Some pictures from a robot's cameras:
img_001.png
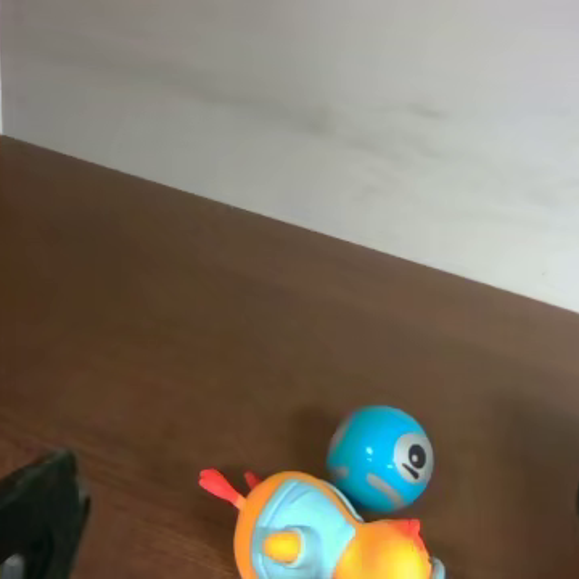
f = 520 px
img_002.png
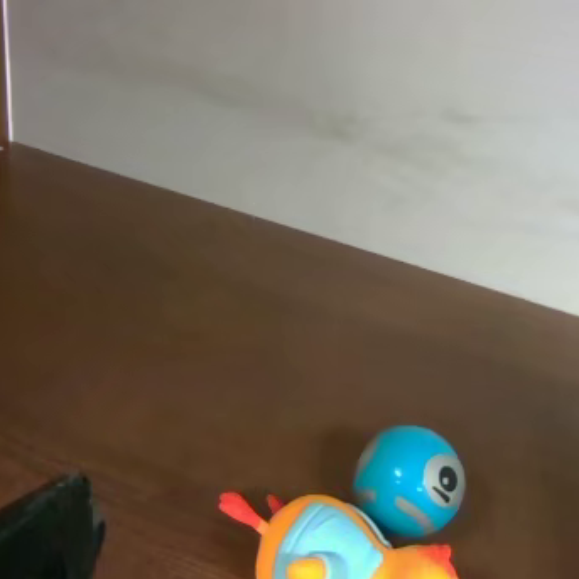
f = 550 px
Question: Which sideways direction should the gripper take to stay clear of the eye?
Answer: Left

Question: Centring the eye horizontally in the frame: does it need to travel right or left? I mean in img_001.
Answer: Left

